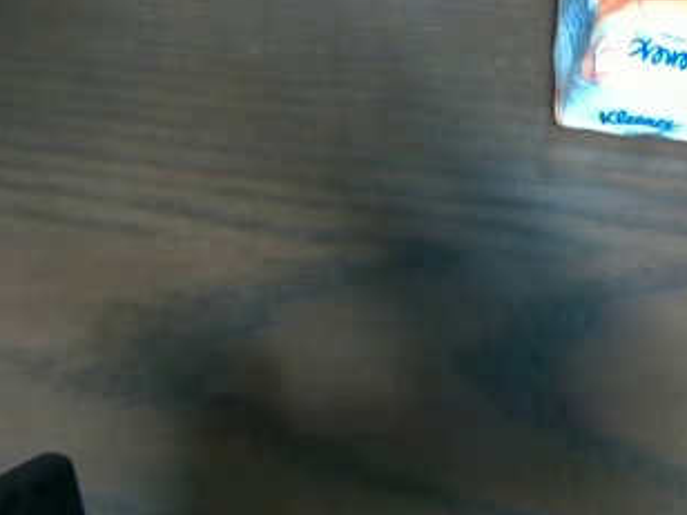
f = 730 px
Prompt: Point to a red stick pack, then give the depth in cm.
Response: no red stick pack in view

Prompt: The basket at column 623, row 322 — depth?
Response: not in view

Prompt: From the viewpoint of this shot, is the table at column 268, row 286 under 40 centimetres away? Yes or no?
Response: yes

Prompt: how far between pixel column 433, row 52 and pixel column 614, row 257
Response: 8.6 centimetres

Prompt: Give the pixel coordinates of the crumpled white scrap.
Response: not in frame

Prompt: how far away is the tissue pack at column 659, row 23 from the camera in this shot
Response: 19.3 centimetres

